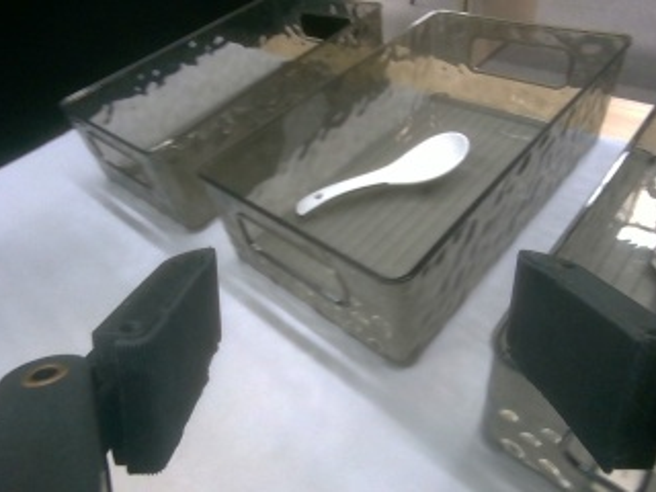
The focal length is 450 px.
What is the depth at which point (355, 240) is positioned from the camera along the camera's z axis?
0.309 meters

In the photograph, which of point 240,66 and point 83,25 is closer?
point 240,66

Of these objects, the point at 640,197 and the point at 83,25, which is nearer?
the point at 640,197

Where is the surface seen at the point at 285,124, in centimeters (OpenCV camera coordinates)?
(-2.9, -8.3, 30.4)

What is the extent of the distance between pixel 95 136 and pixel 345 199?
0.204m

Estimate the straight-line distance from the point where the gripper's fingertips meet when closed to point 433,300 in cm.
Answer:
11.8

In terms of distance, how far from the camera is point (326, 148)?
34.5 cm

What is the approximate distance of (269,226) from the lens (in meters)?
0.234

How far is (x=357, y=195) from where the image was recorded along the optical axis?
13.42 inches

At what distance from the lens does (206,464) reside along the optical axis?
221 millimetres

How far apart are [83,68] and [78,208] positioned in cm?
25.3

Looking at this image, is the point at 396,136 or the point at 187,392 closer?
the point at 187,392

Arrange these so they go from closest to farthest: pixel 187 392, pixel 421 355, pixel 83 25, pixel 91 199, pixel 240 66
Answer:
pixel 187 392 < pixel 421 355 < pixel 91 199 < pixel 240 66 < pixel 83 25

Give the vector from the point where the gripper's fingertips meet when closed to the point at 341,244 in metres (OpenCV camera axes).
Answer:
(0.002, -0.007, 0.196)

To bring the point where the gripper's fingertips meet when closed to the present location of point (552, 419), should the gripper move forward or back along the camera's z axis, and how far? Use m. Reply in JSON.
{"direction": "forward", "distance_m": 0.046}

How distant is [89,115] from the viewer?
379 millimetres

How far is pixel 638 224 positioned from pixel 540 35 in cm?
15.9

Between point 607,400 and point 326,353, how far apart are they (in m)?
0.192

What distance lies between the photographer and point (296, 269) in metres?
0.262

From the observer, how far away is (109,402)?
0.065 m

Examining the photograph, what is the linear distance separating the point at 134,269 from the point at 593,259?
0.309m

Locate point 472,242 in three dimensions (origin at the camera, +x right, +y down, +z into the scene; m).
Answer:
(0.073, -0.002, 0.227)

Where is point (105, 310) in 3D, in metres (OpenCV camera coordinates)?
(-0.153, 0.044, 0.304)

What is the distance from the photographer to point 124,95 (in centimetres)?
39.9

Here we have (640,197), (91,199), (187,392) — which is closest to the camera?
(187,392)

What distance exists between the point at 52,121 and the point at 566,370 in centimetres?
63.6

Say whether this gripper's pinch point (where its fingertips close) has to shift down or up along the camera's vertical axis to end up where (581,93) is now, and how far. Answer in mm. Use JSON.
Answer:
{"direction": "up", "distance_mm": 97}
